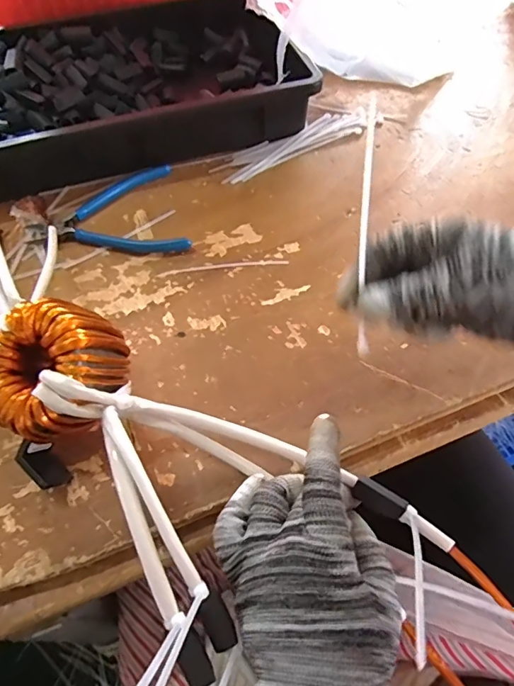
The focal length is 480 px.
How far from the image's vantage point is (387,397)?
33.9 cm

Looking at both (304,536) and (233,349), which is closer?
(304,536)

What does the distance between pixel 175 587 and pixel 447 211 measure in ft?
1.266

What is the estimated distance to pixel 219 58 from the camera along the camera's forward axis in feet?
1.901

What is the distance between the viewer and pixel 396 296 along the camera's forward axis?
0.269 metres

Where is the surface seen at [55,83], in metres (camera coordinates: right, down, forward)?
(-0.217, -0.279, 0.512)

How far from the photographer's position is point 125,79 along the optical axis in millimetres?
545

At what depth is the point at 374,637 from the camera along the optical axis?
22.7 cm

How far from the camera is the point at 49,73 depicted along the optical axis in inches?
20.35

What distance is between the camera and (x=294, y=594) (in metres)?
0.229

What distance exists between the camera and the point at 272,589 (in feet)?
0.772

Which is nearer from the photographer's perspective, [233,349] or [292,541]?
[292,541]

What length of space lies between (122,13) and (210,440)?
0.540m

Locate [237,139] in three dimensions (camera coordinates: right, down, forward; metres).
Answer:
(-0.020, -0.213, 0.498)

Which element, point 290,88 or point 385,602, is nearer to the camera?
point 385,602

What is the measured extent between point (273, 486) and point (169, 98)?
457 millimetres

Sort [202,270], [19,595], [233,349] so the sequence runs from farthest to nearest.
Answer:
[202,270]
[233,349]
[19,595]

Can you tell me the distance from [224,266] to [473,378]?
0.219 m

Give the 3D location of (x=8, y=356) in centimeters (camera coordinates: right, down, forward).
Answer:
(-15.2, 0.8, 29.0)

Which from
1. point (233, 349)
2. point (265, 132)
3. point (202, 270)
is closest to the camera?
point (233, 349)

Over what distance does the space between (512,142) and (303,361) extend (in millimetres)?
345

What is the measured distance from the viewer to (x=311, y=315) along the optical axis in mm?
380

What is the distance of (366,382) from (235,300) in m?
0.125
